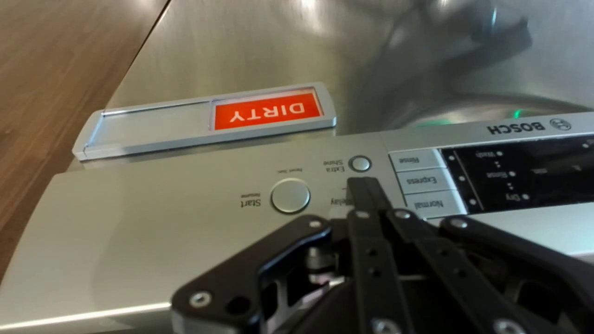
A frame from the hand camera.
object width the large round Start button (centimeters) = 2.1
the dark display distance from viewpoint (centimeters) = 18.8
